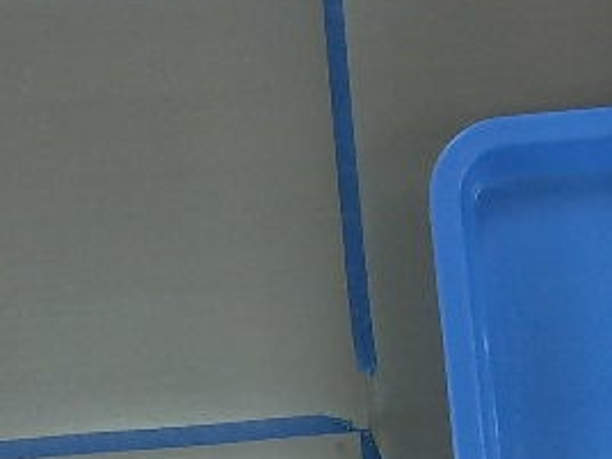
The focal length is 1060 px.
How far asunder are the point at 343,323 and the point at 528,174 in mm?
118

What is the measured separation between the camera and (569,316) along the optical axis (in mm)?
520

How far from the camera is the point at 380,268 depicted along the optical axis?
527 mm

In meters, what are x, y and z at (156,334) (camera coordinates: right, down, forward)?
(-0.075, 0.052, 0.525)

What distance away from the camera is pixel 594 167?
52.9 centimetres

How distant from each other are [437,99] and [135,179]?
15.7 centimetres

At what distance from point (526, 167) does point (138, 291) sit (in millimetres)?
202

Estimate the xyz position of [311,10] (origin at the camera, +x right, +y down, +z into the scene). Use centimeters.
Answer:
(0.3, -11.1, 54.8)

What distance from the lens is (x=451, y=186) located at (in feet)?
1.645

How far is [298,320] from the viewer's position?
0.525m

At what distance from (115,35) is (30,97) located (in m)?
0.053

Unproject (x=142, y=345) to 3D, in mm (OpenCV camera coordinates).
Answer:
(-81, 58, 525)

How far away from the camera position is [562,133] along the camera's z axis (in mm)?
501

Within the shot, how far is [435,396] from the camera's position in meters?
0.517

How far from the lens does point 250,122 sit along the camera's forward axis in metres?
0.540

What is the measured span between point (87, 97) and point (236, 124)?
7.7cm

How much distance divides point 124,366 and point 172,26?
17.5 cm

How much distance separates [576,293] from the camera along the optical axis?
0.521m
